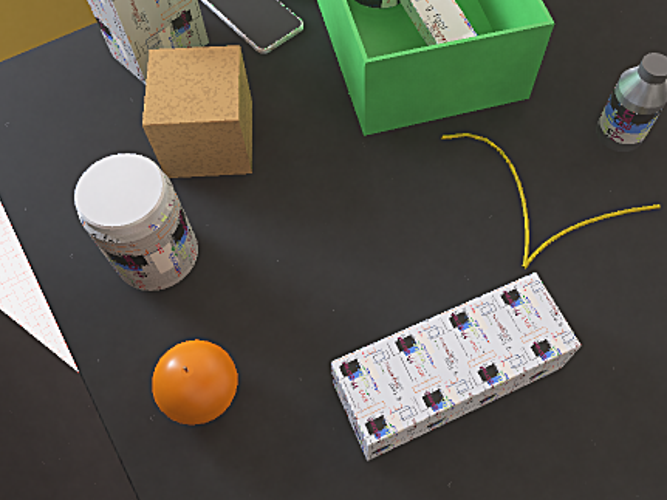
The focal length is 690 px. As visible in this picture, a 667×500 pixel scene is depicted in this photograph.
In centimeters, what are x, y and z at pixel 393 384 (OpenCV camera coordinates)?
(5.1, 11.2, 58.0)

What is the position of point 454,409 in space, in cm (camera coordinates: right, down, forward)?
(10.2, 13.5, 58.6)

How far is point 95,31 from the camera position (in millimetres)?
854

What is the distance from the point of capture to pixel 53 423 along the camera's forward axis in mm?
1175

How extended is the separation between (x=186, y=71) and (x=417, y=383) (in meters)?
0.381

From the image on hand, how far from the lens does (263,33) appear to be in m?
0.835

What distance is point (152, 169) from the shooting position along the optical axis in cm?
60.9

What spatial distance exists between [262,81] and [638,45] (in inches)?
18.11

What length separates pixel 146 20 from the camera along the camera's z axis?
2.449 feet

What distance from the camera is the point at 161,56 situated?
2.327 feet

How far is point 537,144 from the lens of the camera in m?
0.762

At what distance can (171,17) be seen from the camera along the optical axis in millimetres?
769

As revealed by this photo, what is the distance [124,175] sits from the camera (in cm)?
60.7

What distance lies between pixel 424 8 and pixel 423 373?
0.422 metres

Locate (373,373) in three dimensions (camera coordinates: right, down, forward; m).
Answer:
(0.034, 0.104, 0.585)
